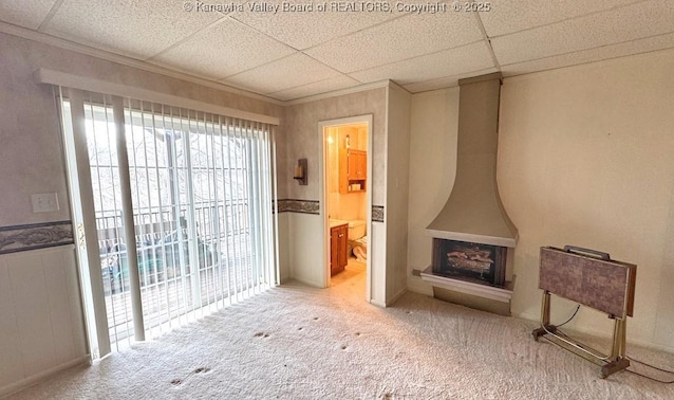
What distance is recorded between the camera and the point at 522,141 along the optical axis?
2749 millimetres

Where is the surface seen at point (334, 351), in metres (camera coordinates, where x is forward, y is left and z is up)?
(2.32, 0.02, -1.24)

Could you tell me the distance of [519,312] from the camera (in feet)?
9.49

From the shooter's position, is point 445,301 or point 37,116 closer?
point 37,116

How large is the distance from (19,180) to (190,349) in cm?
169

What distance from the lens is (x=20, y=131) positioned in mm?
1848

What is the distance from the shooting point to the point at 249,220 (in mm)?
3303

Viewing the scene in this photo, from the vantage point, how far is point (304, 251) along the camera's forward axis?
3786 millimetres

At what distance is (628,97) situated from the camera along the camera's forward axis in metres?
2.31

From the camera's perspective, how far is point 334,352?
2.31 metres

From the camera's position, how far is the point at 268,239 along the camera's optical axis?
3.54m

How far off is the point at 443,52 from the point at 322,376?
256 centimetres

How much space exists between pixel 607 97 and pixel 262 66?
2926 millimetres

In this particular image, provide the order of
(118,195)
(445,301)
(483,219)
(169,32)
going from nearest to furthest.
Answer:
1. (169,32)
2. (118,195)
3. (483,219)
4. (445,301)

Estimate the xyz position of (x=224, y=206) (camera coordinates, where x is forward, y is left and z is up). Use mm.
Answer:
(3000, 1191, -72)

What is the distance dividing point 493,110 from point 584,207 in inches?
46.3

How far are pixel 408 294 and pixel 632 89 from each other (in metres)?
2.79

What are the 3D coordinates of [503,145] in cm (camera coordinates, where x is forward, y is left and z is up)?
(284, -167, 54)

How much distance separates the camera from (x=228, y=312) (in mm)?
2957

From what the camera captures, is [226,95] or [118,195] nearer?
[118,195]

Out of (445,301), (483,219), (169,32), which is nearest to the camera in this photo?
(169,32)

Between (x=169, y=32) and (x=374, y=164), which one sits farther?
(x=374, y=164)

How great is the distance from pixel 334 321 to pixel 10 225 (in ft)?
8.30
